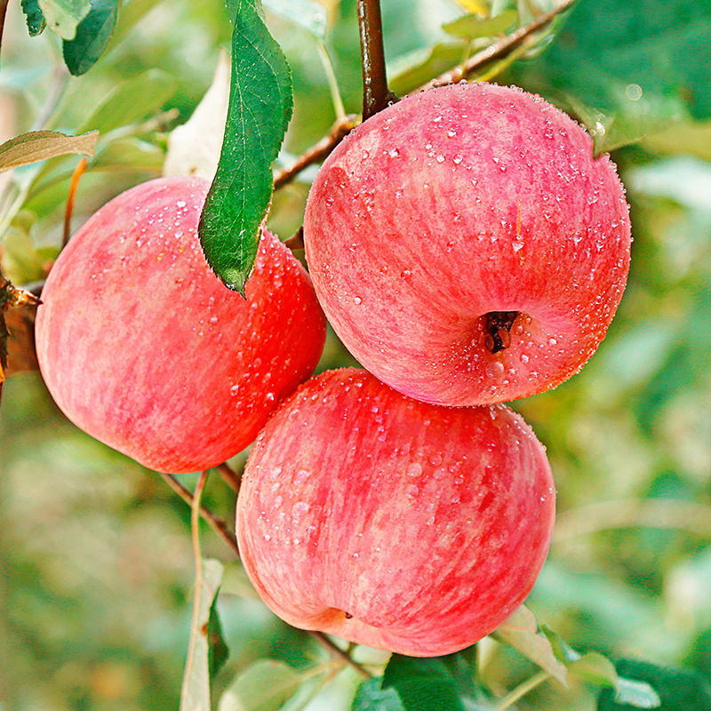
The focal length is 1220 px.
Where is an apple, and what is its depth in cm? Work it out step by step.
Pixel: (469, 243)
Endpoints: (317, 177), (613, 313)
Apparent size = √((613 - 317)² + (313 - 177)²) = 326 px
Real size ≈ 8.2 cm
Depth = focal length × real size / apparent size = 1220 × 8.2 / 326 = 30.7 cm
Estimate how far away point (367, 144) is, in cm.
31.0
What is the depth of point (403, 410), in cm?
34.2
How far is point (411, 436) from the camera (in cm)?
33.7
